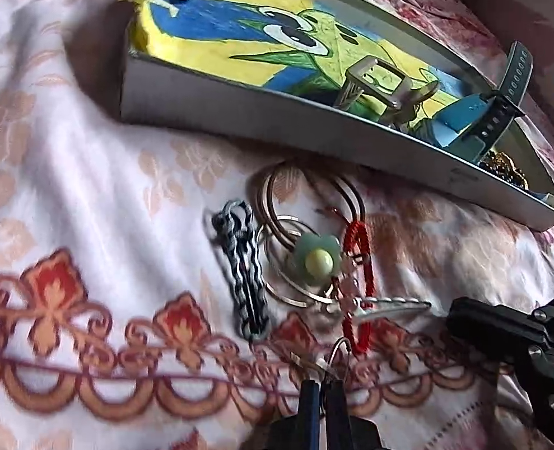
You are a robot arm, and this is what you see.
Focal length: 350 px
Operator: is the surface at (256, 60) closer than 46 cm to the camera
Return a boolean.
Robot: true
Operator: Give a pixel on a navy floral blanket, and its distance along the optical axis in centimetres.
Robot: not visible
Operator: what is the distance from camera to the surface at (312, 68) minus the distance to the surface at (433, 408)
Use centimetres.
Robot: 10.7 cm
